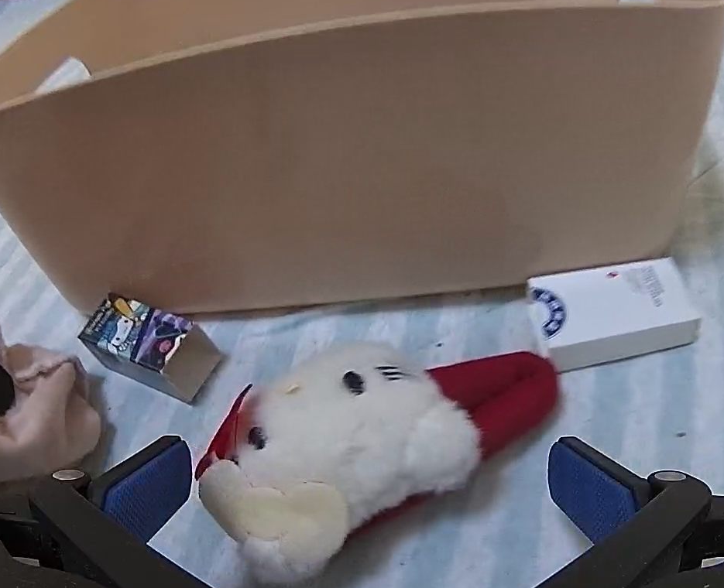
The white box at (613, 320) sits 19 cm from the camera.
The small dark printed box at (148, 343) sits 20 cm from the camera.
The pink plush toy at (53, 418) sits 17 cm from the camera.
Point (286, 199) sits 18 cm from the camera.
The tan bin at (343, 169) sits 17 cm from the camera.
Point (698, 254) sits 21 cm from the camera.
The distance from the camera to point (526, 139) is 16 cm.
